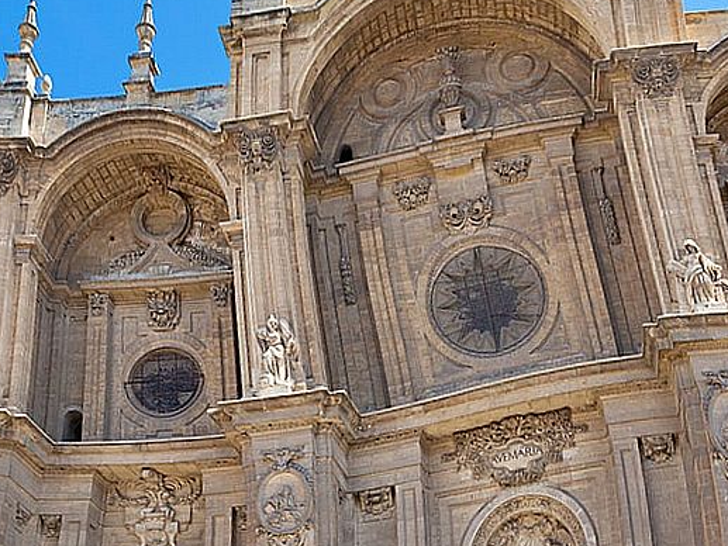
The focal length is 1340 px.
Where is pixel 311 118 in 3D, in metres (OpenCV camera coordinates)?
(-1.26, -3.77, 33.23)

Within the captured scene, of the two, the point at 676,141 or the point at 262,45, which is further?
the point at 262,45

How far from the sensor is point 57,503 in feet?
98.0

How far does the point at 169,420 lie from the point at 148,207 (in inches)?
244

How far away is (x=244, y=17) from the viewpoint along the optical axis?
33.5m

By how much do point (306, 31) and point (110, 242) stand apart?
741 centimetres

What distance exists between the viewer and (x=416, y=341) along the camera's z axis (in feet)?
99.6

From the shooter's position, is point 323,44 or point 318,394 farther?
point 323,44

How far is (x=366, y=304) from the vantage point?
102 feet

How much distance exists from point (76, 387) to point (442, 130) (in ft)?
35.1

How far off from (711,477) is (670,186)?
6515mm

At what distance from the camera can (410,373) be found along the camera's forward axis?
29.9 metres

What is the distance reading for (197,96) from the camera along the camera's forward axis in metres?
34.4

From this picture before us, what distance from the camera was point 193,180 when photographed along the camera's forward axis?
34.0 meters

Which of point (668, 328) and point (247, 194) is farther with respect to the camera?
point (247, 194)

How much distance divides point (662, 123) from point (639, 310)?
4040 mm

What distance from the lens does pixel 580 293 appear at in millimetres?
29189

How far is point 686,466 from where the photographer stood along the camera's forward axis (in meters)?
25.6

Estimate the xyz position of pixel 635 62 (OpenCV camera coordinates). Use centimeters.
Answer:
(590, -456, 2901)

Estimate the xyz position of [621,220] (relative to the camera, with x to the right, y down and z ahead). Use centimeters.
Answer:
(576, -118, 2978)

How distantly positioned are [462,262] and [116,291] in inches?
340
